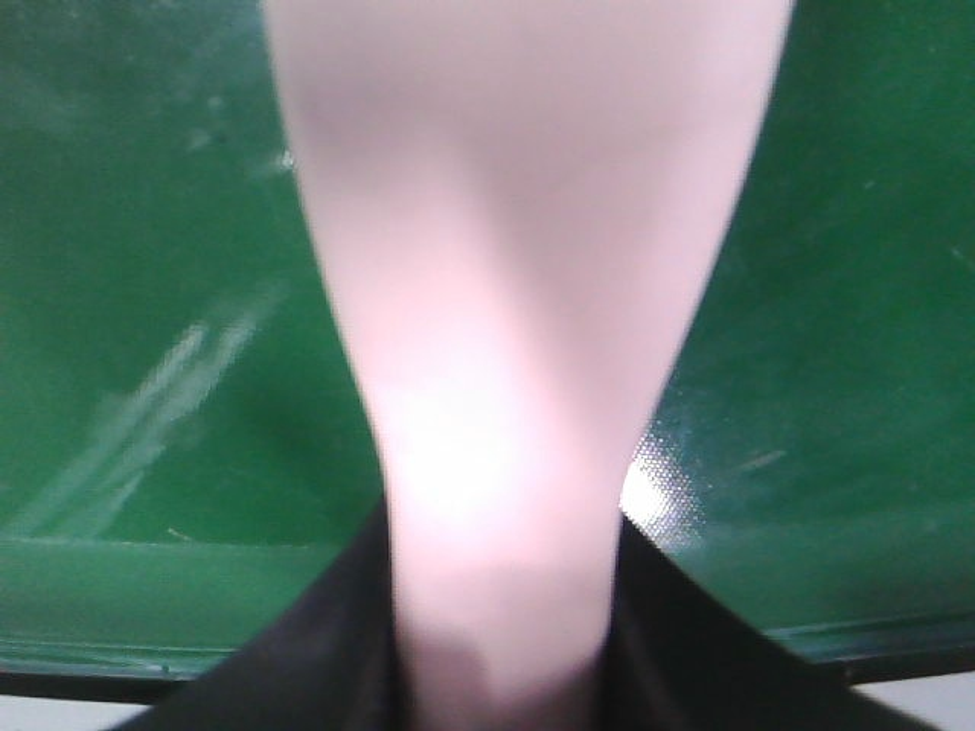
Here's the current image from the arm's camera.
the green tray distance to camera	160 mm
